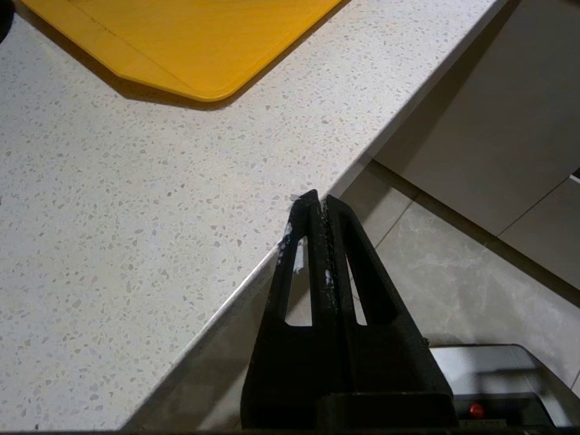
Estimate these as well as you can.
How far does the camera sit from point (208, 377)? I need it in centimeters. 100.4 cm.
What's the distance to point (545, 119) from the camera position? I need it in centimeters. 71.8 cm.
Estimate how far from the lens point (379, 83) is. I need it in centimeters. 32.2 cm.
How far back from the lens is point (512, 268)? I need it in centimeters. 112.4 cm.
how far apart point (263, 22) and point (379, 83)
I need it in centimeters. 11.7 cm.
What is the distance between the camera and point (330, 141)? I need it in centimeters. 29.8 cm.
Looking at this photo, what's the depth of point (263, 22)? I need it in centimeters. 34.7 cm.
